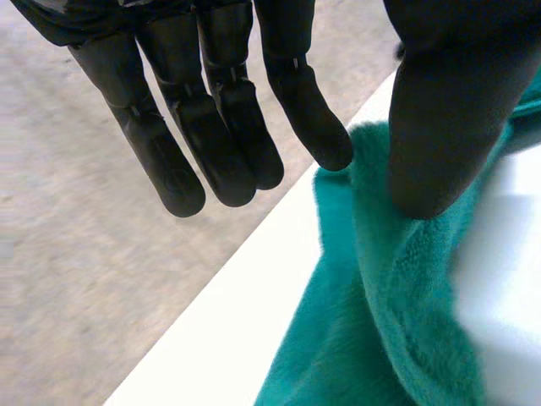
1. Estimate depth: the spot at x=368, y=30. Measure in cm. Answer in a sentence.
In camera coordinates, the spot at x=368, y=30 has a depth of 80.5 cm.
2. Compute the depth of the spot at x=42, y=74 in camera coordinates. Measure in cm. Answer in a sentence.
The estimated depth of the spot at x=42, y=74 from the camera is 52.0 cm.
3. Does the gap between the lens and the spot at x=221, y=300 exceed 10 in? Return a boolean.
True
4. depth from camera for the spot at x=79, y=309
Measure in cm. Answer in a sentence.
The spot at x=79, y=309 is at a depth of 51.2 cm.
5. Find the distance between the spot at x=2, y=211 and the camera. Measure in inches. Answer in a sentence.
The spot at x=2, y=211 appears at a camera distance of 19.1 in.
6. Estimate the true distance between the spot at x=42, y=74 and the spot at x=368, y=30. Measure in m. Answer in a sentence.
distance from the spot at x=42, y=74 to the spot at x=368, y=30 is roughly 0.698 m
